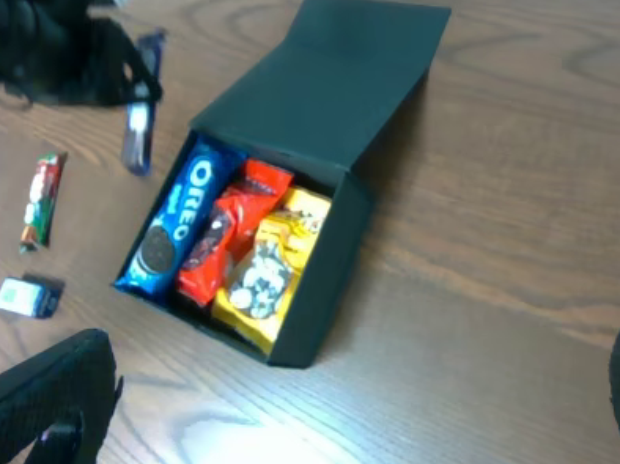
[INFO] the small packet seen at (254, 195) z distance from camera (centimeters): 52.0
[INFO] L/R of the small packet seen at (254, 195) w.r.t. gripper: left
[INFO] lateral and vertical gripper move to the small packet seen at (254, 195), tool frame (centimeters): left by 10.6 / down by 15.9
